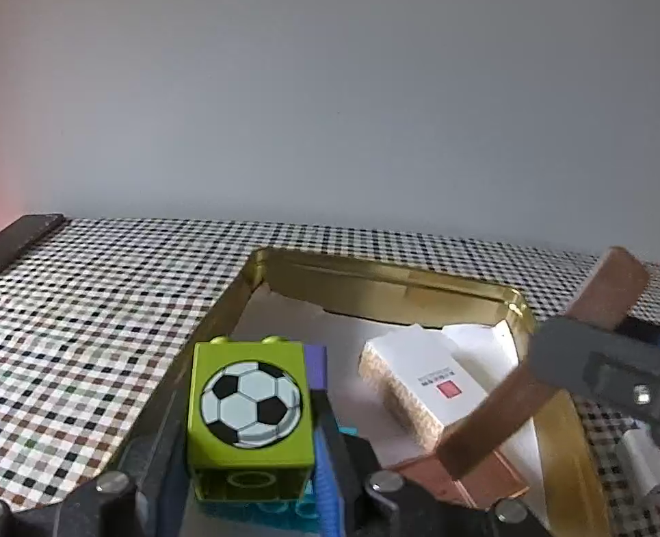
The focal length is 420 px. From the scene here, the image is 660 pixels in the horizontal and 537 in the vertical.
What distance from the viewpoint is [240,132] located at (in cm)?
46.3

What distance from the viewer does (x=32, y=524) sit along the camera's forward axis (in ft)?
0.181

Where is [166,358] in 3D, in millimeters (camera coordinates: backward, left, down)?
(-252, 105, 59)

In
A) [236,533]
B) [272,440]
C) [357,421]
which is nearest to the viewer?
[272,440]

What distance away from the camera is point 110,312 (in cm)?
29.0

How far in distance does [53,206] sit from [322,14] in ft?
1.429

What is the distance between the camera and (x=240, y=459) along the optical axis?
90 mm

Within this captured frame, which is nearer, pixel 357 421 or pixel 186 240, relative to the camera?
pixel 357 421

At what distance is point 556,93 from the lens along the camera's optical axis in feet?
1.453

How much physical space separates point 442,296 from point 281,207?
0.886ft

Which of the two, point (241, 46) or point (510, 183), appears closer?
point (241, 46)

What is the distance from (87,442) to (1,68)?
21.01 inches

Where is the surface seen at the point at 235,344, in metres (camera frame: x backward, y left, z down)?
(-0.112, 0.026, 0.021)

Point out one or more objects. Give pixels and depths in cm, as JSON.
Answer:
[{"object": "gold tin tray", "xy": [371, 281], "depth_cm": 29.5}, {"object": "copper-coloured box", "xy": [466, 480], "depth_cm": 16.5}, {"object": "dark phone", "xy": [11, 244], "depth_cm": 37.0}, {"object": "white box", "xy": [425, 384], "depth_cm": 21.1}, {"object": "turquoise brick", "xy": [261, 514], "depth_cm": 15.1}]

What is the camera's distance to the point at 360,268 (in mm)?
292

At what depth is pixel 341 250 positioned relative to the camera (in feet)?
1.431

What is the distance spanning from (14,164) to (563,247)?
2.569 feet

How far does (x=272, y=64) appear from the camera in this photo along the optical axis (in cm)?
43.0
